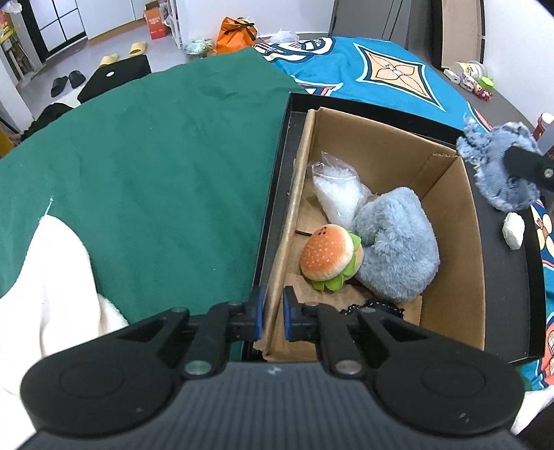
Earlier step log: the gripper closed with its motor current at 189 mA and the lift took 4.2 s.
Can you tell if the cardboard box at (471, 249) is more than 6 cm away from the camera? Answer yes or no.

yes

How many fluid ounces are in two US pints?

Two US pints are 32 US fluid ounces.

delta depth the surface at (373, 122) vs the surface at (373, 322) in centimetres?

10.7 cm

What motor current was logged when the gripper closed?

The logged motor current was 189 mA.

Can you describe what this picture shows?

A black two-fingered gripper is in front of an open cardboard box holding a burger-shaped toy, a grey-blue fuzzy item and a few other things, with green and patterned cloths around it.

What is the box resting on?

It rests on a black surface, with a green cloth to the left and a colourful patterned cloth behind.

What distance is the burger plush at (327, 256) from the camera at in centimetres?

18.0 cm

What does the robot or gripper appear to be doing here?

It seems to be packing soft toys and other small items into an open box.

